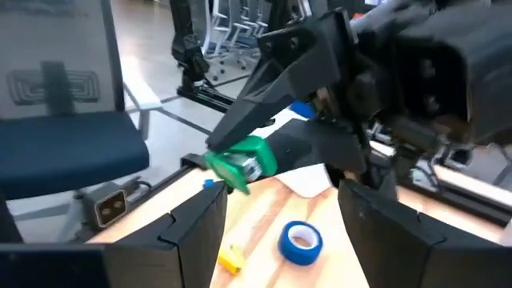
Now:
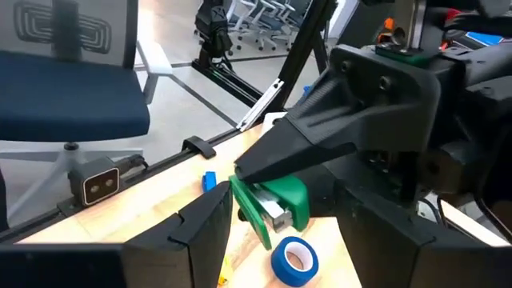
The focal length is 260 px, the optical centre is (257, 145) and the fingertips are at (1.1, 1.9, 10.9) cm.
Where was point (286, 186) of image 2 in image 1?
[248, 142]
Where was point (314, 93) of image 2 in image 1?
[255, 75]
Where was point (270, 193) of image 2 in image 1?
[238, 153]
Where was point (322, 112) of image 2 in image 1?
[264, 85]
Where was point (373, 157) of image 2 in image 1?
[322, 114]
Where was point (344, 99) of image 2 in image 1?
[277, 72]
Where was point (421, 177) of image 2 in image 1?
[357, 111]
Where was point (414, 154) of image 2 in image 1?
[342, 92]
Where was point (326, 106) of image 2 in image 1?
[266, 81]
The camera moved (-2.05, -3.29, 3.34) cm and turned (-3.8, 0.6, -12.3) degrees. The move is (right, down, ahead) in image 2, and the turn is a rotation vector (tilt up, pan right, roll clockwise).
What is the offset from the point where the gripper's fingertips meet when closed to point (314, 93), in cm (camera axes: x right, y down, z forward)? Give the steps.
In image 1: (255, 75)
Lens distortion: small
With the camera's turn undone = (255, 75) rotated by (3.8, -0.6, 12.3) degrees = (269, 57)
Shift in x = 269 - 314 = -45 px
Pixels from centre = 269 - 257 = 12 px
Depth = (focal length * move right - pixels from centre * move ahead) / shift = (260 * (-2.05) - 12 * 3.34) / (-45) = (-533 - 40.08) / (-45) = -573.08 / (-45) = 12.7 cm
Right of the camera = (x - centre x) * depth / focal length = (314 - 257) * 12.7 / 260 = 2.8 cm
Down from the camera = (y - centre y) * depth / focal length = (93 - 145) * 12.7 / 260 = -2.5 cm
From the fingertips = (right, down, depth) - fingertips = (2.8, -2.5, 12.7) - (1.1, 1.9, 10.9) = (1.7, -4.4, 1.8) cm
Between the fingers? no
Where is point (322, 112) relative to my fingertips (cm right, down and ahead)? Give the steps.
In image 1: (264, 85)
Lens distortion: small
With the camera's turn undone = (264, 85) rotated by (3.8, -0.6, 12.3) degrees = (276, 69)
Shift in x = 276 - 322 = -46 px
Pixels from centre = 276 - 257 = 19 px
Depth = (focal length * move right - pixels from centre * move ahead) / shift = (260 * (-2.05) - 19 * 3.34) / (-46) = (-533 - 63.46) / (-46) = -596.46 / (-46) = 13.0 cm
Right of the camera = (x - centre x) * depth / focal length = (322 - 257) * 13.0 / 260 = 3.2 cm
Down from the camera = (y - centre y) * depth / focal length = (112 - 145) * 13.0 / 260 = -1.6 cm
From the fingertips = (right, down, depth) - fingertips = (3.2, -1.6, 13.0) - (1.1, 1.9, 10.9) = (2.1, -3.5, 2.1) cm
Between the fingers? no
